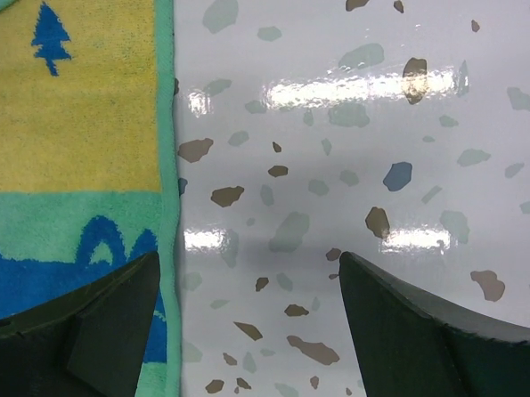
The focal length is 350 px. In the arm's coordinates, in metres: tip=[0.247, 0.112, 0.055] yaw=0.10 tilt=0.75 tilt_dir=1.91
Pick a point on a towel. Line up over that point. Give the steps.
Towel: pixel (69, 193)
Where the gripper would land: (268, 238)
Error right in the picture: about -0.121 m
Error up in the picture: about 0.023 m
Picture right, in the arm's axes = (cos(yaw), sin(yaw)) = (cos(0.10), sin(0.10)) = (0.995, 0.100)
Picture up, in the arm's axes = (-sin(yaw), cos(yaw)) = (-0.100, 0.995)
Move = error right * picture right + error up * picture up = -0.121 * (0.995, 0.100) + 0.023 * (-0.100, 0.995) = (-0.123, 0.011) m
New position = tip + move = (0.247, 0.112) + (-0.123, 0.011) = (0.124, 0.123) m
Length of the move = sqrt((-0.123)^2 + 0.011^2) = 0.123 m
Lined up already (within 0.02 m)? 0.123 >= 0.02, so no
